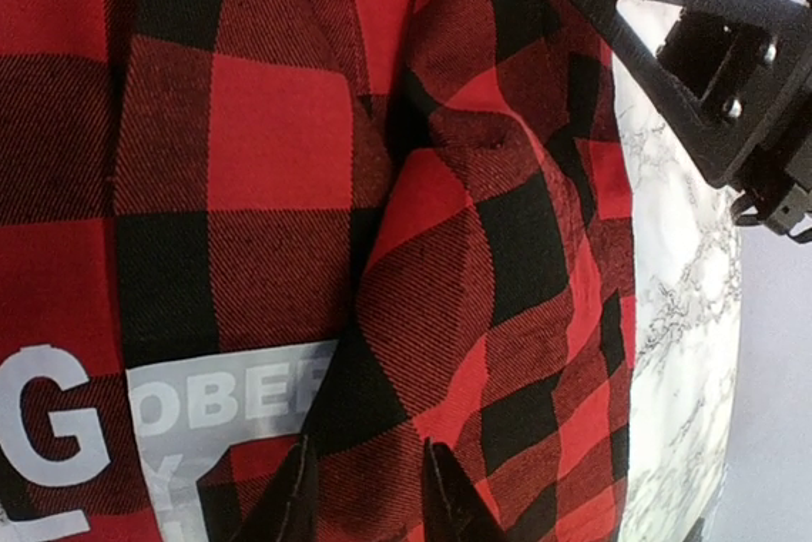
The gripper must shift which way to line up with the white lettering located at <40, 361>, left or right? Left.
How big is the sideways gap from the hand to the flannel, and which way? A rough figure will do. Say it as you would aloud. Left by two centimetres.
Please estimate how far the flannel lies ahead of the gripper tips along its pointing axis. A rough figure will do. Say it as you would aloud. Four centimetres.
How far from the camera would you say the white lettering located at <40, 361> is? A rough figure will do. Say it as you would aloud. Nine centimetres.
